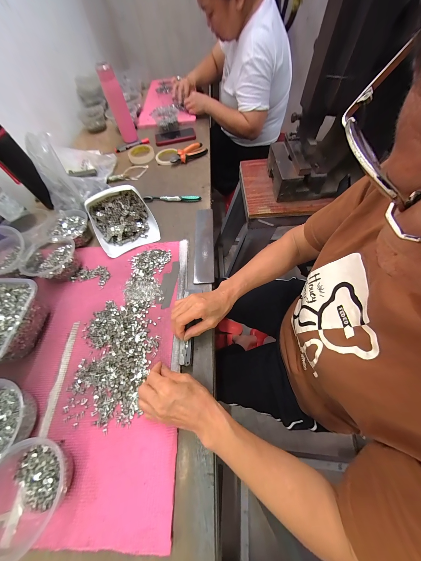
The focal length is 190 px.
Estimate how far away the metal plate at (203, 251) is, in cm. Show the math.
Edges: (203, 209), (203, 284)
Actual size across the line of sight ≈ 19.9 cm
Size in the image = 284 − 209 = 75 px
Depth = focal length × actual size / size in the image = 190 × 19.9 / 75 = 50.4 cm
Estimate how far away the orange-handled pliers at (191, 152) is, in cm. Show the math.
Edges: (171, 163), (206, 148)
Actual size across the line of sight ≈ 14.0 cm
Size in the image = √((206 − 171)² + (163 − 148)²) = 38 px
Depth = focal length × actual size / size in the image = 190 × 14.0 / 38 = 70.0 cm
